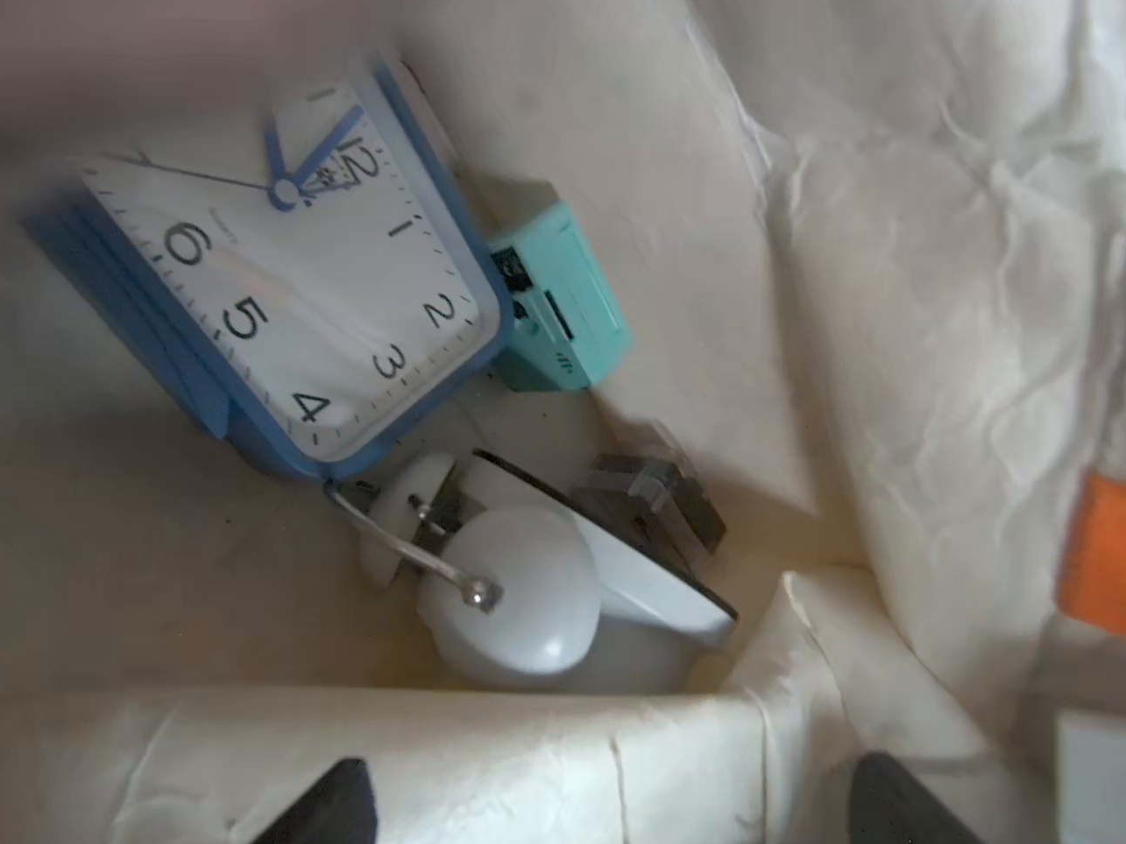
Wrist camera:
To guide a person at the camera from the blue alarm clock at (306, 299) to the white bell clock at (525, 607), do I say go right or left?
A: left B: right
B
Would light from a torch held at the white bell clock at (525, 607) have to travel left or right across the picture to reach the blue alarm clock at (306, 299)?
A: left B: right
A
